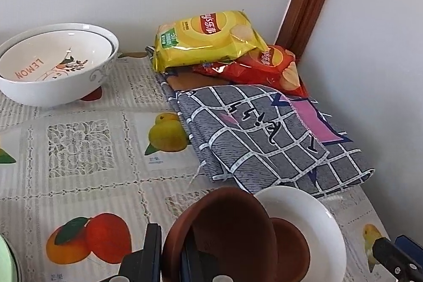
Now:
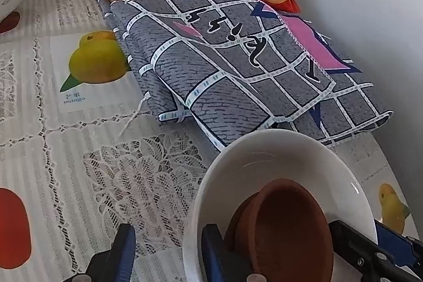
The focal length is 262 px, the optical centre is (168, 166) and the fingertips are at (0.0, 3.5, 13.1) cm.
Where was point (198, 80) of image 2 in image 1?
[237, 156]
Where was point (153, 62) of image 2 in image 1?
[210, 143]
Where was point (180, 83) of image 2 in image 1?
[227, 158]
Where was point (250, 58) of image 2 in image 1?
[269, 138]
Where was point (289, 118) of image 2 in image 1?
[292, 179]
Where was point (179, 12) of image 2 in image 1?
[224, 105]
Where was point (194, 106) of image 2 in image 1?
[235, 172]
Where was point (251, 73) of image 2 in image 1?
[269, 149]
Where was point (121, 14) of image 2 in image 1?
[186, 105]
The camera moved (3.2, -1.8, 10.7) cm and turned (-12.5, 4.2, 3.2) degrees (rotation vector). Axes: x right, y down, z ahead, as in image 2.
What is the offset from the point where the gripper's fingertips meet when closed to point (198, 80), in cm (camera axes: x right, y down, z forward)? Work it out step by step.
Same point in image 1: (237, 156)
Lens distortion: too large to triangulate
Depth ≈ 14.8 cm
Right of the camera ≈ 1.8 cm
Down from the camera ≈ -5.1 cm
From the fingertips = (right, down, depth) − fingertips = (1.8, -5.1, 14.8) − (0.0, 3.5, 13.1) = (1.8, -8.6, 1.7) cm
Between the fingers? no
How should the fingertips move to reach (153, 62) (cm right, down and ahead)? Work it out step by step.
Same point in image 1: (210, 143)
Lens distortion: small
Corrected for the turn = (210, 143) rotated by (12.5, -4.2, -3.2) degrees = (189, 82)
Shift in x = 189 − 153 = 36 px
Pixels from centre = 189 − 168 = 21 px
Depth = (focal length × move right − pixels from centre × move ahead) / shift = (262 × 3.2 − 21 × 10.7) / 36 = (838.4 − 224.7) / 36 = 613.7 / 36 = 17.0 cm
Right of the camera ≈ -1.0 cm
Down from the camera ≈ -7.2 cm
From the fingertips = (right, down, depth) − fingertips = (-1.0, -7.2, 17.0) − (0.0, 3.5, 13.1) = (-1.0, -10.7, 3.9) cm
Between the fingers? no
